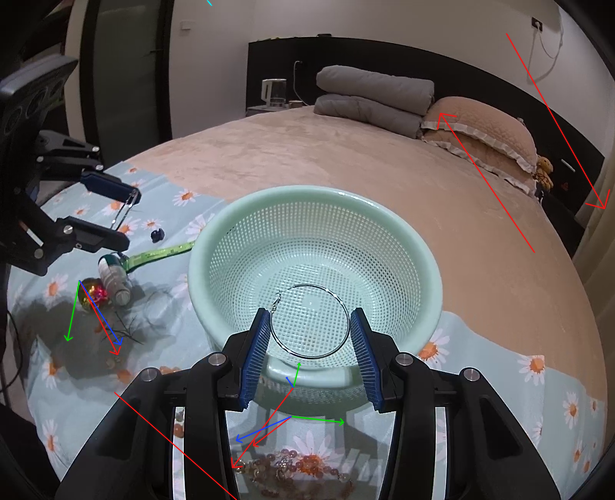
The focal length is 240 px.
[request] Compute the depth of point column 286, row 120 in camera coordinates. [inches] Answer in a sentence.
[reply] The depth is 35.5 inches.
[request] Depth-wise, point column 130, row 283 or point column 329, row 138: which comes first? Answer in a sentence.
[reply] It's point column 130, row 283.
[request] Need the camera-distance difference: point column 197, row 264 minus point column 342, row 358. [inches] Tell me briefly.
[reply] Roughly -1.0 inches.
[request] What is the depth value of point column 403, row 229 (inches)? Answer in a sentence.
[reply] It's roughly 8.7 inches from the lens.
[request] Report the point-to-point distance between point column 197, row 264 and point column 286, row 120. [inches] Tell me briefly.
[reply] About 37.1 inches apart.
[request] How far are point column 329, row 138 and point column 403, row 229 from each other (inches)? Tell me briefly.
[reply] Straight line: 23.9 inches.
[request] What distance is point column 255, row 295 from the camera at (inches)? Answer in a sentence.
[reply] The camera is 9.4 inches from point column 255, row 295.
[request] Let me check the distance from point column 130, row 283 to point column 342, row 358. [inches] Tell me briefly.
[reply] Around 9.3 inches.
